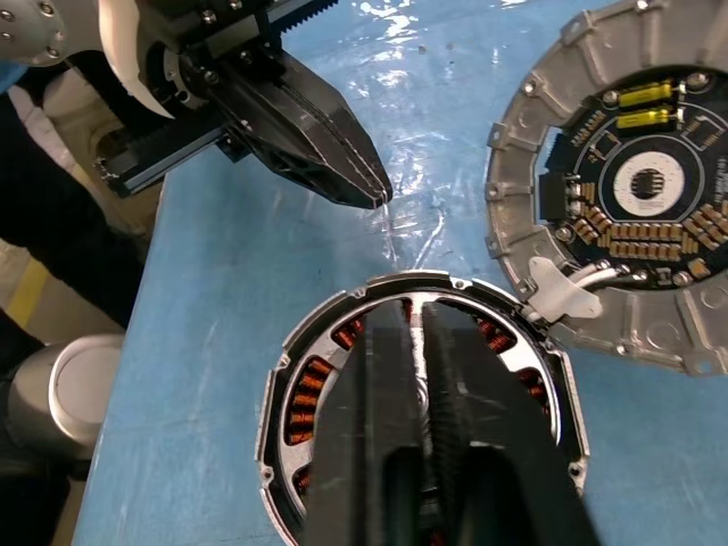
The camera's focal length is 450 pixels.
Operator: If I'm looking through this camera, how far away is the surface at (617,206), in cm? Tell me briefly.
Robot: 11.7 cm or so.
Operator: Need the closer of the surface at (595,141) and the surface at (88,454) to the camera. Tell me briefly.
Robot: That would be the surface at (595,141).
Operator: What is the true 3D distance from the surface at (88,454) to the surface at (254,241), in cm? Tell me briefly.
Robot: The distance is about 20.9 cm.
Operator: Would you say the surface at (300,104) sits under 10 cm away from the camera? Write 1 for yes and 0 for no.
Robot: 0
